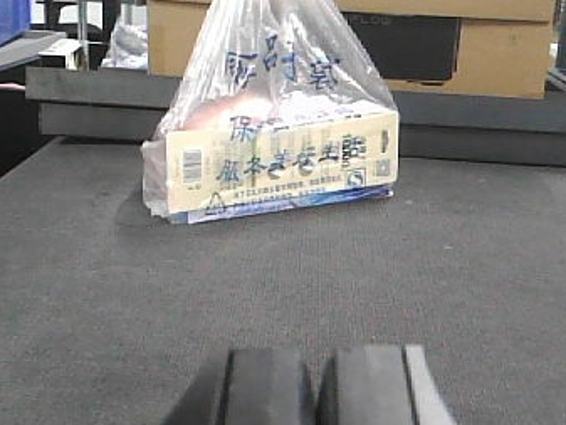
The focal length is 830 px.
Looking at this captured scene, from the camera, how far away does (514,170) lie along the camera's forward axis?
34.87 inches

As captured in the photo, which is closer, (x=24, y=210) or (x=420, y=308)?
(x=420, y=308)

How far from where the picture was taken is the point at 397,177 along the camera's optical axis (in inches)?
33.17

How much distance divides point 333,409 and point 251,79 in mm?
602

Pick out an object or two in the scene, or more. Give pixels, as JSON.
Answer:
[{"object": "clear plastic bag", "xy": [269, 118]}]

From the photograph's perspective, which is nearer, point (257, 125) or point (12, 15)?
point (257, 125)

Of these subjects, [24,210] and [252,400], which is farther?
[24,210]

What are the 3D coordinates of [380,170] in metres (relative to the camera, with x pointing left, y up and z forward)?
(-0.090, 0.039, 0.762)

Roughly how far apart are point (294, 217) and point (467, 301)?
0.629ft

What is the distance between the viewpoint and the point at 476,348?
50.3 cm

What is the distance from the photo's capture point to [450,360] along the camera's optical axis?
0.488 meters

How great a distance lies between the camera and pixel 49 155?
2.889ft

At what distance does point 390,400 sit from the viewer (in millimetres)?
97

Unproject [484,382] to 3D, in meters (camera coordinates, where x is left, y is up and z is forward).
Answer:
(-0.112, -0.094, 0.466)

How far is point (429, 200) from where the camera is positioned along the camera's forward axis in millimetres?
776

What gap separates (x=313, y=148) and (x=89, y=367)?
321 mm

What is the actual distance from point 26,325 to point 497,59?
61.2 centimetres

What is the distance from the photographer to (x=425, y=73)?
911mm
